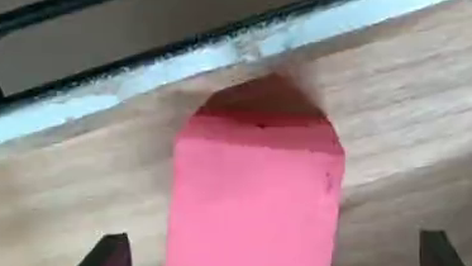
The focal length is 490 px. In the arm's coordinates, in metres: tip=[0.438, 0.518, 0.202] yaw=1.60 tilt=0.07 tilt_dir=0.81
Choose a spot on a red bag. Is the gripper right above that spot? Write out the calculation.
Red bag: at (254, 188)
Where the gripper would land: (280, 210)
Offset right in the image ≈ -0.009 m
Offset up in the image ≈ 0.008 m
Image right, in the arm's axes = (cos(yaw), sin(yaw)) = (cos(1.60), sin(1.60)) = (-0.029, 1.000)
Image up, in the arm's axes = (-sin(yaw), cos(yaw)) = (-1.000, -0.029)
Move = offset right · image right + offset up · image up = -0.009 · (-0.029, 1.000) + 0.008 · (-1.000, -0.029) = (-0.008, -0.009) m
Goal = tip + move = (0.438, 0.518) + (-0.008, -0.009) = (0.430, 0.509) m
Length of the move = √((-0.008)² + (-0.009)²) = 0.012 m
Lined up (within 0.02 m)? 0.012 < 0.02, so yes
